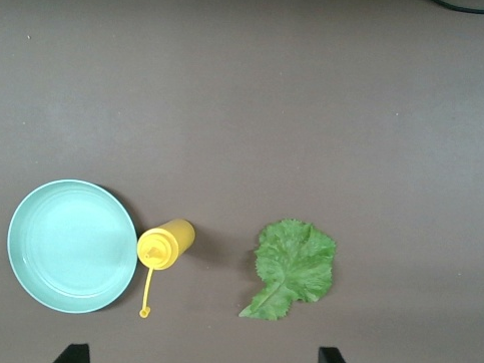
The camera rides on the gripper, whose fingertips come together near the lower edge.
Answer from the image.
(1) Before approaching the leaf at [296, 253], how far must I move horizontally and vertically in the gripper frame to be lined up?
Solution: right: 0.105 m and down: 0.041 m
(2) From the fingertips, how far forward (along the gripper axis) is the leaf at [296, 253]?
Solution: 0.388 m
